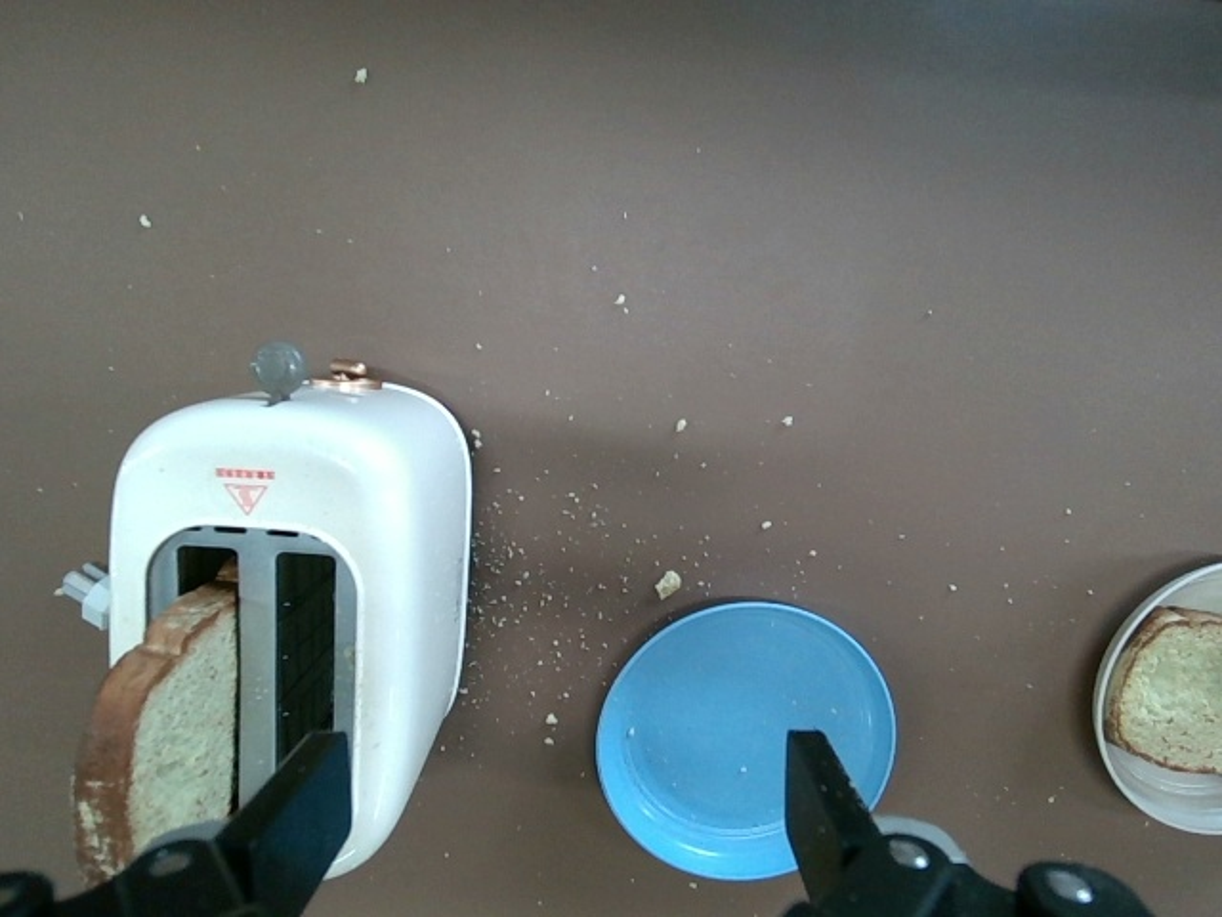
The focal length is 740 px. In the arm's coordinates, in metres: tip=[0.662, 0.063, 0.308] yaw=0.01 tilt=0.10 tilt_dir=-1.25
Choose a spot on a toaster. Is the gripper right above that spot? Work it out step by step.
Toaster: pixel (329, 482)
Spot straight below the gripper: (586, 474)
Gap right in the image ≈ -0.105 m
Gap up in the image ≈ 0.031 m
Image right, in the arm's axes = (cos(yaw), sin(yaw)) = (cos(0.01), sin(0.01)) = (1.000, 0.010)
Image up, in the arm's axes = (-sin(yaw), cos(yaw)) = (-0.010, 1.000)
Move = gap right × image right + gap up × image up = -0.105 × (1.000, 0.010) + 0.031 × (-0.010, 1.000) = (-0.105, 0.030) m
Target = tip + move = (0.662, 0.063) + (-0.105, 0.030) = (0.557, 0.093) m
Distance to move = √((-0.105)² + 0.030²) = 0.109 m
Lined up (within 0.02 m)? 0.109 ≥ 0.02, so no
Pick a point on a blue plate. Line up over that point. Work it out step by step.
Blue plate: pixel (701, 707)
Spot straight below the gripper: (586, 474)
Gap right in the image ≈ 0.073 m
Gap up in the image ≈ -0.161 m
Image right, in the arm's axes = (cos(yaw), sin(yaw)) = (cos(0.01), sin(0.01)) = (1.000, 0.010)
Image up, in the arm's axes = (-sin(yaw), cos(yaw)) = (-0.010, 1.000)
Move = gap right × image right + gap up × image up = 0.073 × (1.000, 0.010) + (-0.161) × (-0.010, 1.000) = (0.075, -0.160) m
Target = tip + move = (0.662, 0.063) + (0.075, -0.160) = (0.737, -0.097) m
Distance to move = √(0.075² + (-0.160)²) = 0.177 m
Lined up to begin with (within 0.02 m)? 0.177 ≥ 0.02, so no
